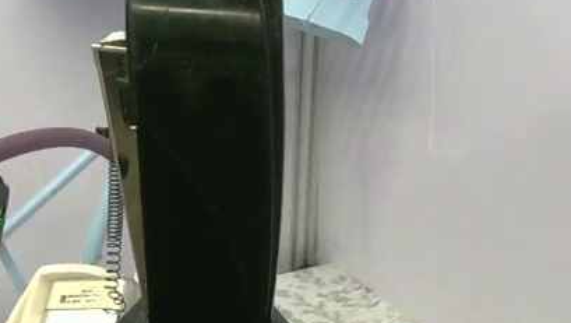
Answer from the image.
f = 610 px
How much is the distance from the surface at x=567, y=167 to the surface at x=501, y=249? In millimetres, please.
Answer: ~118 millimetres
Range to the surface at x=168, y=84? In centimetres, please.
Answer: ~9.1 centimetres
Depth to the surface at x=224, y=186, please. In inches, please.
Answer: ~3.9 inches
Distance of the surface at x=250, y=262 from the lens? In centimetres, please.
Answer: ~10.5 centimetres
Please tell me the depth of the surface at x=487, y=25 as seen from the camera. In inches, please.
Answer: ~25.7 inches
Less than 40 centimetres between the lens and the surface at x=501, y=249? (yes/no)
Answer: No
